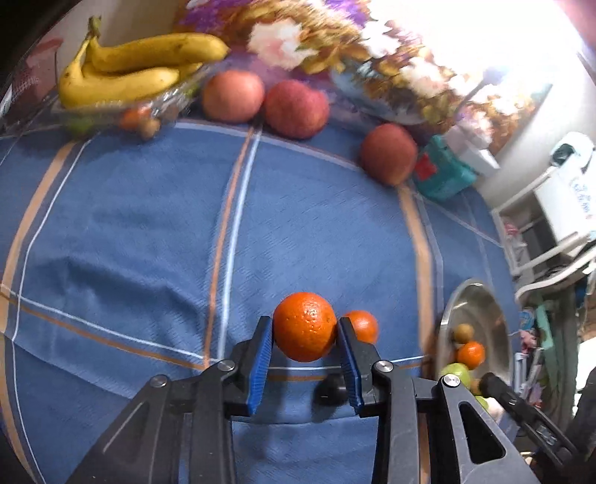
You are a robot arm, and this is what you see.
Give me the range from the camera to the spot at (153, 117). Reply in plain English. Seen from the camera, the spot at (153, 117) lies at a depth of 16.1 centimetres.
Of the spot at (166, 423) and the spot at (135, 174), which is a longer way from the camera? Reply in plain English. Of the spot at (166, 423) and the spot at (135, 174), the one with the larger depth is the spot at (135, 174).
farther from camera: the spot at (464, 328) or the spot at (244, 303)? Reply in plain English. Of the two, the spot at (464, 328) and the spot at (244, 303), the farther is the spot at (464, 328).
Give me the depth of the spot at (283, 389). Reply in plain English. The depth of the spot at (283, 389) is 14.6 centimetres.
Please tell me the depth of the spot at (246, 145) as seen from the camera. Reply in plain English. Measured from the camera, the spot at (246, 145) is 21.5 centimetres away.
How long would a straight line from the spot at (464, 328) to the spot at (153, 117) be? Reply in plain English. As the crow flies, the spot at (464, 328) to the spot at (153, 117) is 42.1 centimetres.
